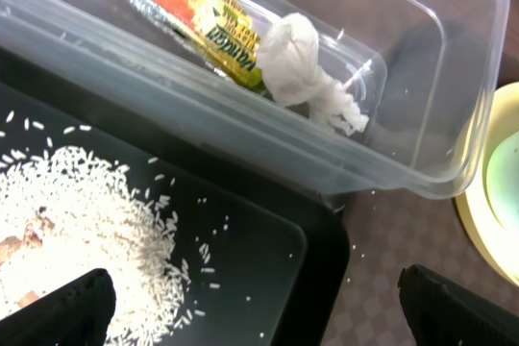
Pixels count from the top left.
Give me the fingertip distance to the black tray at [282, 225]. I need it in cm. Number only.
12.2
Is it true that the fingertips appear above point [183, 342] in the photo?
yes
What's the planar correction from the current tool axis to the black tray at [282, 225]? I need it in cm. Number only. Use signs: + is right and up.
(1.9, -5.5)
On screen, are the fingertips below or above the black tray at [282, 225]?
below
